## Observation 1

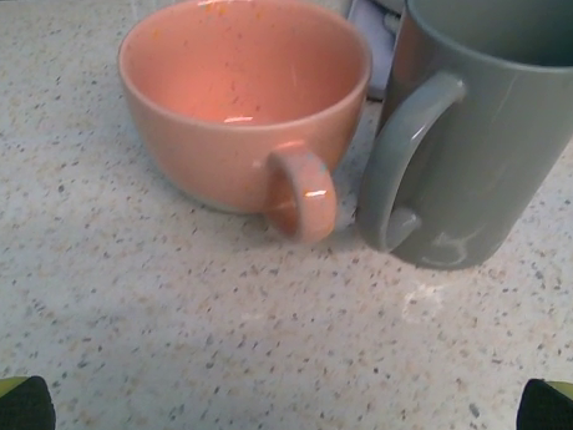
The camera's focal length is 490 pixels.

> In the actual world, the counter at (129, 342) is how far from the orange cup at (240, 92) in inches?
Roughly 6.0 inches in a straight line.
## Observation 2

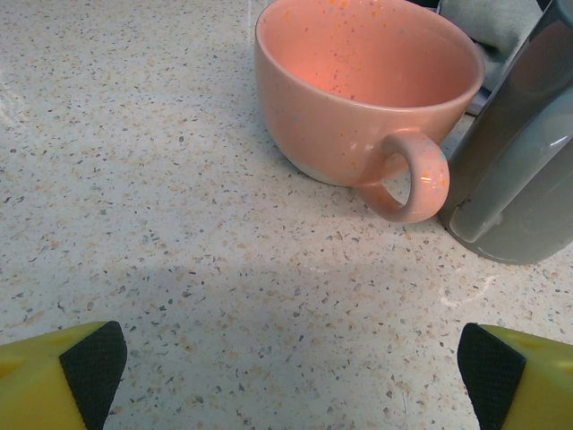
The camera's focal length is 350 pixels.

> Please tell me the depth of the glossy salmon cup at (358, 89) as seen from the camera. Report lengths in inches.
Roughly 9.2 inches.
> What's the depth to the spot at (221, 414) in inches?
Maybe 5.4 inches.
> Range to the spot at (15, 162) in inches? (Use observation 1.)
Roughly 11.0 inches.
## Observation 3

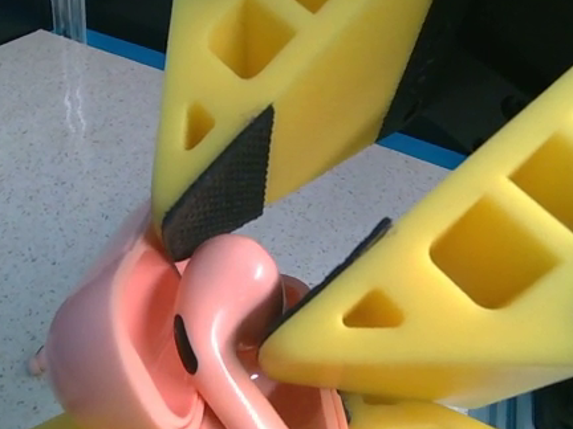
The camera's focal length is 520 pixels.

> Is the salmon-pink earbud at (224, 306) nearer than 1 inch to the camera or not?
no
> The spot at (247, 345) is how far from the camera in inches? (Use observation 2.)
Looks like 6.1 inches.
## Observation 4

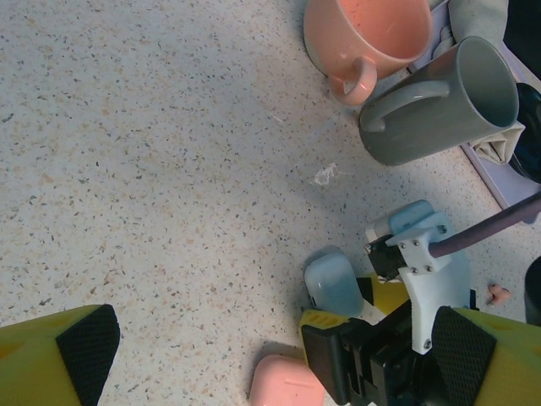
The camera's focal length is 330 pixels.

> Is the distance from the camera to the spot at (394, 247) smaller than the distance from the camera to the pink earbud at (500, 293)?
yes
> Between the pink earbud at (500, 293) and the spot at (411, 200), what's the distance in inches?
It's about 6.4 inches.
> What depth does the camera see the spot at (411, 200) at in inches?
Estimated at 14.2 inches.
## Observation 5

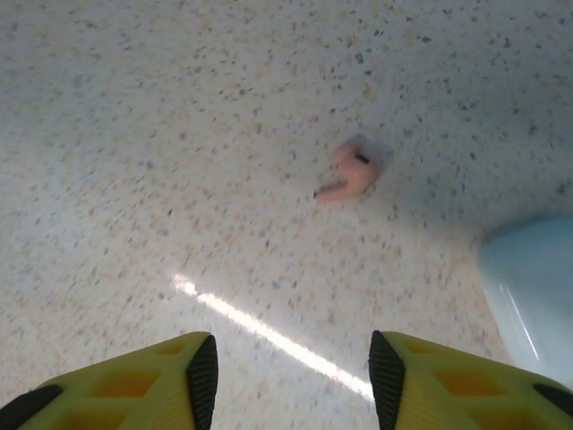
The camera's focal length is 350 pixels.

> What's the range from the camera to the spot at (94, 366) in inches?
Its depth is about 2.7 inches.
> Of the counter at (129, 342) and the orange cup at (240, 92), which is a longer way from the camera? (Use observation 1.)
The orange cup is farther.
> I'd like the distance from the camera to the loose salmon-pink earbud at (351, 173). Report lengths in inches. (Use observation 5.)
It's 5.8 inches away.
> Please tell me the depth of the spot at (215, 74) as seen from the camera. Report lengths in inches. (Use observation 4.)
Maybe 11.1 inches.
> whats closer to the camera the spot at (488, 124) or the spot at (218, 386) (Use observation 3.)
The spot at (218, 386), it seems.
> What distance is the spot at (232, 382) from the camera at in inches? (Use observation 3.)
That's 2.5 inches.
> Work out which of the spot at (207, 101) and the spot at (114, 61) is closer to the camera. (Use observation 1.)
The spot at (207, 101) sits closer.
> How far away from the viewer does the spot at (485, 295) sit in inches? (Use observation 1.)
9.2 inches.
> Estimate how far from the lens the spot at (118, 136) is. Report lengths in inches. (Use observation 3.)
It's about 23.5 inches away.
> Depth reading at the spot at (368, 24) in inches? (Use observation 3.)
2.8 inches or so.
